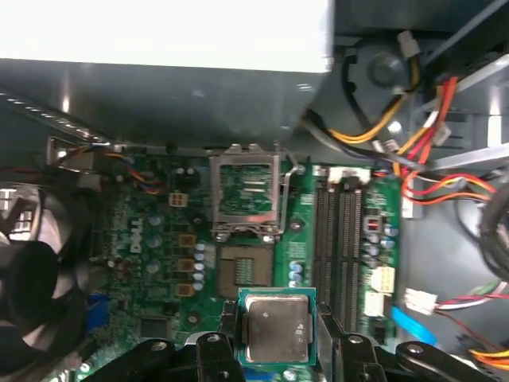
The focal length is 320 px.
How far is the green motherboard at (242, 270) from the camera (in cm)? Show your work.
Real size ≈ 21.1 cm
Edges: (108, 265), (394, 276)
Apparent size = √((394 − 108)² + (276 − 265)²) = 286 px
Depth = focal length × real size ÷ apparent size = 320 × 21.1 ÷ 286 = 23.6 cm
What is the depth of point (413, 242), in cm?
25.5
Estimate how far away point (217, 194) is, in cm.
22.6
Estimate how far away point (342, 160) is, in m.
0.253
